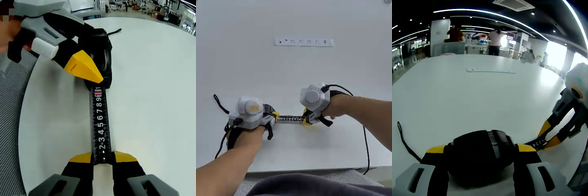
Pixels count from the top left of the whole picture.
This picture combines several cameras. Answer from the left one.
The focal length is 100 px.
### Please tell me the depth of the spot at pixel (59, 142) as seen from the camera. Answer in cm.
Roughly 13.2cm from the viewpoint.

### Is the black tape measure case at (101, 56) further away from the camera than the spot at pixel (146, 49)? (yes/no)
No

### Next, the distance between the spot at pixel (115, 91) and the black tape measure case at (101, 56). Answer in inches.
Somewhere around 2.5in.

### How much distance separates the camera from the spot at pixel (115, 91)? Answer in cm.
16.3cm, roughly.

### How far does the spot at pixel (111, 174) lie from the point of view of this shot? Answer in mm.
Maybe 102mm.

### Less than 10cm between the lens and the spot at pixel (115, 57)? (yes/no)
No

